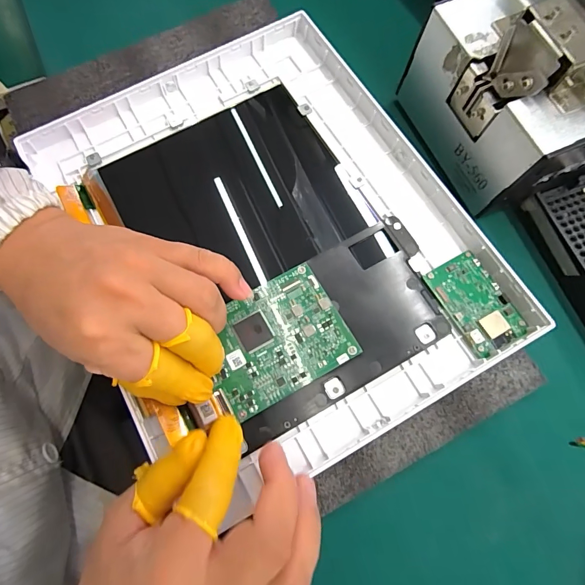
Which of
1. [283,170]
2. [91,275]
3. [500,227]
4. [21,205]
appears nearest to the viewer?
[91,275]

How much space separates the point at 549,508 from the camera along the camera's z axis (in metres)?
0.250

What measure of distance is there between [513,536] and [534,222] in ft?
0.687

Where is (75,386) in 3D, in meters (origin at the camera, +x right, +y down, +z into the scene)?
(-0.250, 0.108, 0.403)

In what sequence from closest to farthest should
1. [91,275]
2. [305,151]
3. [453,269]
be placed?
[91,275], [453,269], [305,151]

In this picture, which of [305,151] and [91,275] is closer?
[91,275]

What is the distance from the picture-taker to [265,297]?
0.800 ft

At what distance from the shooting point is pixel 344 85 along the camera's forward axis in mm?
302

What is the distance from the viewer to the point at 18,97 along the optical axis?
29.9cm

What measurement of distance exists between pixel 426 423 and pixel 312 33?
0.312m

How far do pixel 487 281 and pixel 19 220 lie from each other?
0.289 metres

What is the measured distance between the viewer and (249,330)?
0.236 m

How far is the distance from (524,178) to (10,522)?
0.418 meters

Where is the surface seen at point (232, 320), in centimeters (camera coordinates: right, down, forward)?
(-4.0, 1.8, 23.8)

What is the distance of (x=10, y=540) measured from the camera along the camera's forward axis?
0.242 m

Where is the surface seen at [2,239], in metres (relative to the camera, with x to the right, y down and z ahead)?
(-0.154, -0.028, 0.181)

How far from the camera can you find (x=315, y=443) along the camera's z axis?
22.8 cm

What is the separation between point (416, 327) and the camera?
9.81 inches

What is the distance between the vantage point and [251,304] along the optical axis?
24.2 centimetres

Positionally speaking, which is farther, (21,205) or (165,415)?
(165,415)

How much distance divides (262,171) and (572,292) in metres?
1.121

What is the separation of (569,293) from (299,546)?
24.5 cm

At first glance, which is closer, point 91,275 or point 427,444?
point 91,275
